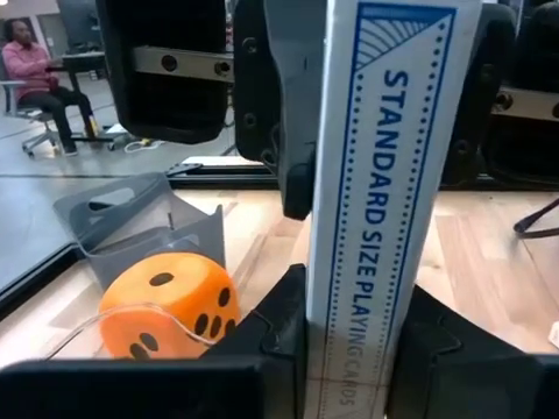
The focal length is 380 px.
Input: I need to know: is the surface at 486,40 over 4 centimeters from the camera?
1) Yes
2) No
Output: 1
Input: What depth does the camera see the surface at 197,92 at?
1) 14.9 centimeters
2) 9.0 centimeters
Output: 1
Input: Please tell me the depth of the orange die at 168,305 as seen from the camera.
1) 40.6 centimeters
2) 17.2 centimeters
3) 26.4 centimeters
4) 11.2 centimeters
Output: 3
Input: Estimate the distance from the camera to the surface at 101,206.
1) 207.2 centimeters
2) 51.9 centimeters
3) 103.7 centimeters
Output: 2
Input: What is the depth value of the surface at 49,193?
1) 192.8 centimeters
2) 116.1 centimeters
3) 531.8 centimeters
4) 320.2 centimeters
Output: 4
